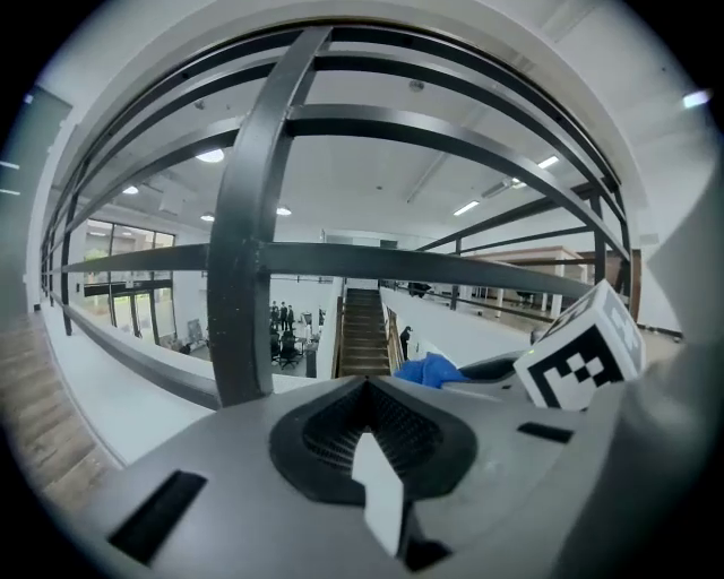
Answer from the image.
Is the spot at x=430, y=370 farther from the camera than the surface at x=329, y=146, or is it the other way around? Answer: The surface at x=329, y=146.
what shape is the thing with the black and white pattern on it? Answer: a cube
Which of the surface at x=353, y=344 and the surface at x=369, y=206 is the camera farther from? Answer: The surface at x=369, y=206.
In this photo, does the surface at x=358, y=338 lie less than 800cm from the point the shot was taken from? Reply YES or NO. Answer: YES.
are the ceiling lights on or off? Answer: on
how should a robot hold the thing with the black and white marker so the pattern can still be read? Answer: by the edges, without covering the pattern
